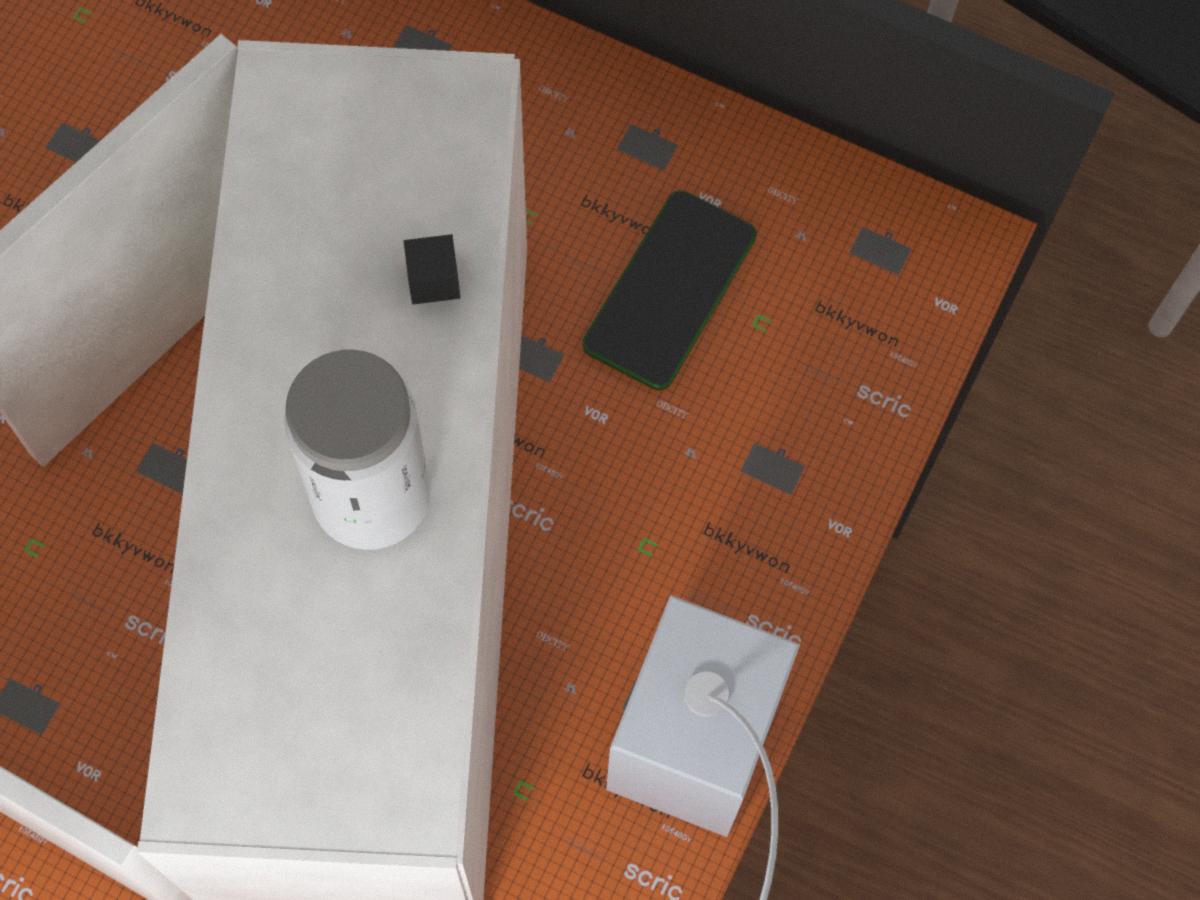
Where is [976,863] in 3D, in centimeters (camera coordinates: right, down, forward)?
(40.9, 44.9, 228.1)

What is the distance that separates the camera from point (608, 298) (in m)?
1.584

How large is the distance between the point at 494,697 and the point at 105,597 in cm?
29.5

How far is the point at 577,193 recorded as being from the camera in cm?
162.2

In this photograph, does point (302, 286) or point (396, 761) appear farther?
point (302, 286)

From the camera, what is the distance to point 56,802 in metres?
1.174

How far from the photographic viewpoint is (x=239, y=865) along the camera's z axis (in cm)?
119.2

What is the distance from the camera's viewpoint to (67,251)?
53.14 inches

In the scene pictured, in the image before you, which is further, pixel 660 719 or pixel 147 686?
pixel 147 686

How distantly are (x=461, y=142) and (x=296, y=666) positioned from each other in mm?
350

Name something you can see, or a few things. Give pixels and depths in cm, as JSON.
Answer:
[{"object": "phone", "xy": [669, 290], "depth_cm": 158.6}]

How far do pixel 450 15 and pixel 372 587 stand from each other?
0.624 meters

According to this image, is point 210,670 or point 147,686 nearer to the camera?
point 210,670

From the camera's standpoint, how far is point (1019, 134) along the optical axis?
1.553m

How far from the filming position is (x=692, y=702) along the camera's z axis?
1335 millimetres

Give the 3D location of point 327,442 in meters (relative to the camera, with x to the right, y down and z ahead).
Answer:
(-0.142, -0.004, 1.093)

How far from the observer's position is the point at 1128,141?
2.588 meters

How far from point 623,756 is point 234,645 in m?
0.274
